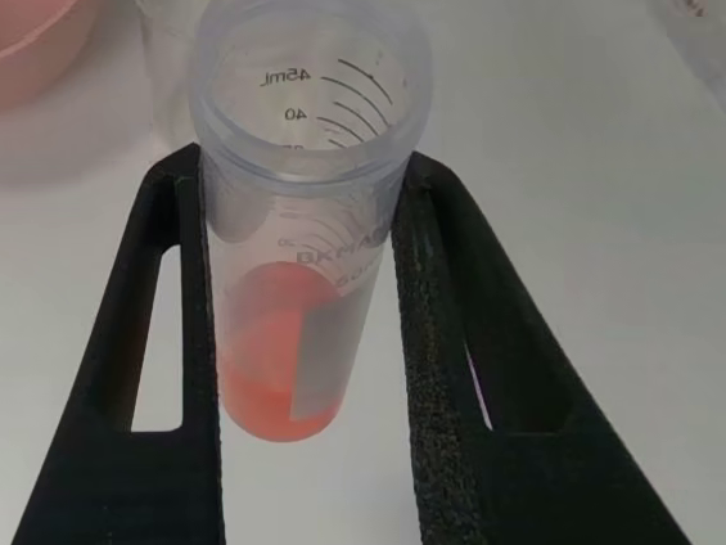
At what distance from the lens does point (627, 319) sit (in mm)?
358

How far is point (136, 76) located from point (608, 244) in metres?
0.222

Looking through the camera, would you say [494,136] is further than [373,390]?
Yes

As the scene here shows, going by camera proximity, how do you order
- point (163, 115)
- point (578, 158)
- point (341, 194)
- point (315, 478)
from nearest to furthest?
point (341, 194)
point (315, 478)
point (163, 115)
point (578, 158)

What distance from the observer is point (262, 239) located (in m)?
0.116

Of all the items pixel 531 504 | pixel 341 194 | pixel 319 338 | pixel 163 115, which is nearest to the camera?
pixel 531 504

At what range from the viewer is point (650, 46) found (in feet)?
1.356

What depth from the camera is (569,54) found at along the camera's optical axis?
0.406 meters

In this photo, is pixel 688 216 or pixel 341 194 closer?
pixel 341 194

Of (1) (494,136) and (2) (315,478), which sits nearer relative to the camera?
(2) (315,478)

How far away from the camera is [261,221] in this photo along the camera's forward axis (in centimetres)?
11.3

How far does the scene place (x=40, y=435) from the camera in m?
0.308

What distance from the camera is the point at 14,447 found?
0.998ft

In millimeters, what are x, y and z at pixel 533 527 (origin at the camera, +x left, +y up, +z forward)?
(-14, -21, 74)

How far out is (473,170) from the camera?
1.231ft

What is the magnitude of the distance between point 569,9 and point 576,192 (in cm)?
10.1

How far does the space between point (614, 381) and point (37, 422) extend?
0.738ft

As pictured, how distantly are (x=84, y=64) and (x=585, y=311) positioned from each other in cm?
24.9

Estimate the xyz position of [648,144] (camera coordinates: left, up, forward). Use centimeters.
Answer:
(-12.5, 5.8, 39.2)

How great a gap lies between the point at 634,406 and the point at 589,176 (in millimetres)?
101

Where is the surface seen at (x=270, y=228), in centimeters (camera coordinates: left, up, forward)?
(1.3, 0.6, 11.3)

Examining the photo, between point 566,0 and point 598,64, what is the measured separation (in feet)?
0.127

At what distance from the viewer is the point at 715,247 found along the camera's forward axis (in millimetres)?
376
